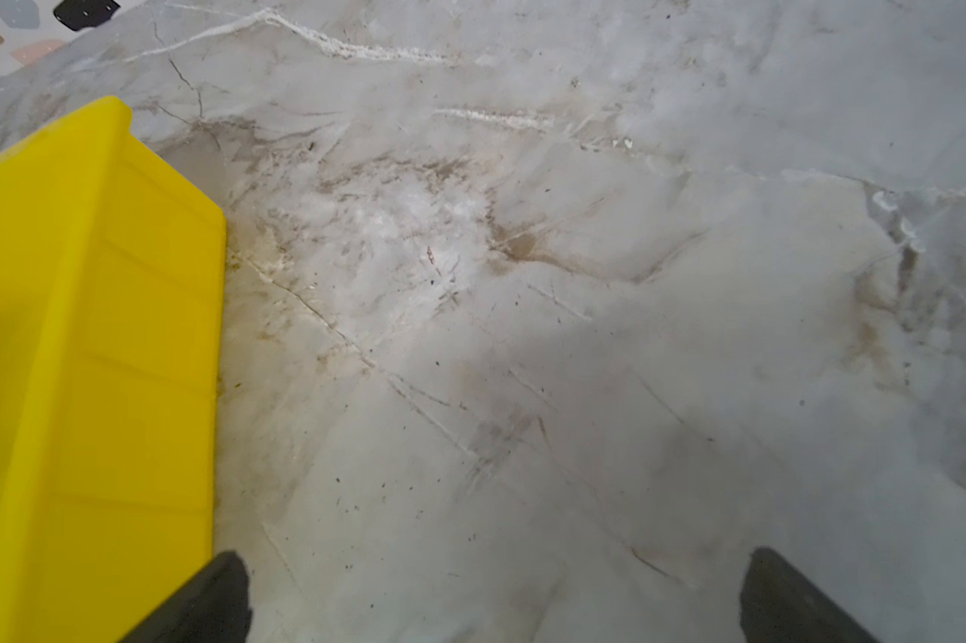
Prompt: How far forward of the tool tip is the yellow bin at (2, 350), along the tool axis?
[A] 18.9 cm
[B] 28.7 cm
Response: [A] 18.9 cm

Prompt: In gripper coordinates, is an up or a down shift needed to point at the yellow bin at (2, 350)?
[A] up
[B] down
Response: [B] down

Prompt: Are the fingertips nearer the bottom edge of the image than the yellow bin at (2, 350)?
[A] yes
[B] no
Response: [A] yes

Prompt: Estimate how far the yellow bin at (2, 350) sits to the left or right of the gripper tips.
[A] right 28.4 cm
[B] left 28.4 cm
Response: [B] left 28.4 cm

